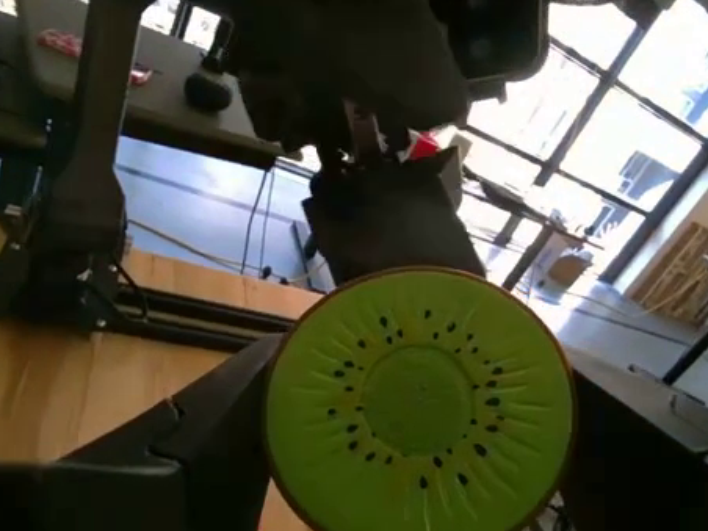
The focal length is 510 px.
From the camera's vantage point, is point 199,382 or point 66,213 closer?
point 199,382

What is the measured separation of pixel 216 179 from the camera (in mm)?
3226

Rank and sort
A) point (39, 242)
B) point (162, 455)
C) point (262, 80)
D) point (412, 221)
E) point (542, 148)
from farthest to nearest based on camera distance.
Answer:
1. point (542, 148)
2. point (39, 242)
3. point (262, 80)
4. point (412, 221)
5. point (162, 455)

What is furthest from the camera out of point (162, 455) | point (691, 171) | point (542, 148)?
point (691, 171)

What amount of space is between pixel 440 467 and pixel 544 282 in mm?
4827

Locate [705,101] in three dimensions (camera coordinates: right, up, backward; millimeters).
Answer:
(3283, 1534, -4614)

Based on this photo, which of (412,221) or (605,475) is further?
(412,221)

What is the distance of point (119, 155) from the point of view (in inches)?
113.77

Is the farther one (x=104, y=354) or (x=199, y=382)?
(x=104, y=354)

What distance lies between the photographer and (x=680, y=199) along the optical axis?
516.3cm

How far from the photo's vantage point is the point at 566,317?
405.5 cm

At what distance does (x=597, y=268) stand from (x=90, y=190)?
5.824 metres

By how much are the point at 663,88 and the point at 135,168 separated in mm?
4444

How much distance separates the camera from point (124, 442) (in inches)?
2.41

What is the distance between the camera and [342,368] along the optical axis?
8.0 centimetres

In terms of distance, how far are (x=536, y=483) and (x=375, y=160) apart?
5.06 inches

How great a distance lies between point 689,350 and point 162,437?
159.42 inches

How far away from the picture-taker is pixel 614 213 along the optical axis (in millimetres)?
5172

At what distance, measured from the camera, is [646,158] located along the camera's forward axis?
4881 millimetres

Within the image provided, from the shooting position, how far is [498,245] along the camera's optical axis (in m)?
4.678

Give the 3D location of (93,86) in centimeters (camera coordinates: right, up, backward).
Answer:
(-23.9, 16.4, -46.6)

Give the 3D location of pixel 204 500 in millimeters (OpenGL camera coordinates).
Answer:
(-18, -29, -62)

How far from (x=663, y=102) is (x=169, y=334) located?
205.31 inches
